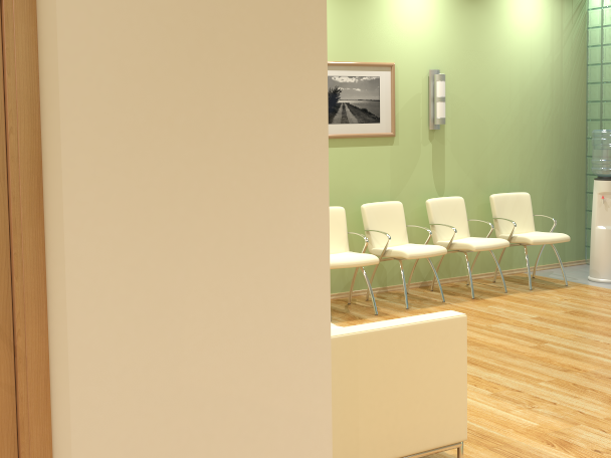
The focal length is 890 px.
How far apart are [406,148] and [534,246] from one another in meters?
2.05

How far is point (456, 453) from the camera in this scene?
4.48 meters

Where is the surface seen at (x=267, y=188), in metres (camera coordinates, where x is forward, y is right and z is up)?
(3.06, -0.13, 0.14)

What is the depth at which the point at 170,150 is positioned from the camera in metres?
2.85

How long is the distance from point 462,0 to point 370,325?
5669 millimetres

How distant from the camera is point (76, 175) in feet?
8.84

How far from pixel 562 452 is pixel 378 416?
1113mm

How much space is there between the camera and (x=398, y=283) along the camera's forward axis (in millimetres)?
8680

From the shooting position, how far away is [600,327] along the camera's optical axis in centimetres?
707

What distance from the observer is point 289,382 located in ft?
10.4

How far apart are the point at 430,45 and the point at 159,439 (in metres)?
6.43

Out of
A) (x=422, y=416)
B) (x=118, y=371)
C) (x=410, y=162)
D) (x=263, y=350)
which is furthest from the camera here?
(x=410, y=162)

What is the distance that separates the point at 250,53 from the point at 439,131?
19.7 ft

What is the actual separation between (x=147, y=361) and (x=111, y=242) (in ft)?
1.34

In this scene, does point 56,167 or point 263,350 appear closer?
point 56,167

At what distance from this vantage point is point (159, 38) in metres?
2.79

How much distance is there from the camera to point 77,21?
2648 millimetres

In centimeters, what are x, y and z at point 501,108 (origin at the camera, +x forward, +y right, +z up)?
(920, 202, 124)

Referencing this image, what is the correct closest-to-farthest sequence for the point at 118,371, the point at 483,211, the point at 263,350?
1. the point at 118,371
2. the point at 263,350
3. the point at 483,211

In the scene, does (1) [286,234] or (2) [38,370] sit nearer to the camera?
(2) [38,370]

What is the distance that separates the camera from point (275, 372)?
10.3ft

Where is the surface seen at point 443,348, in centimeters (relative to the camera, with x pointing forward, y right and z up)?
(413, 63, -54)

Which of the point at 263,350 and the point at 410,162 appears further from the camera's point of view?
the point at 410,162
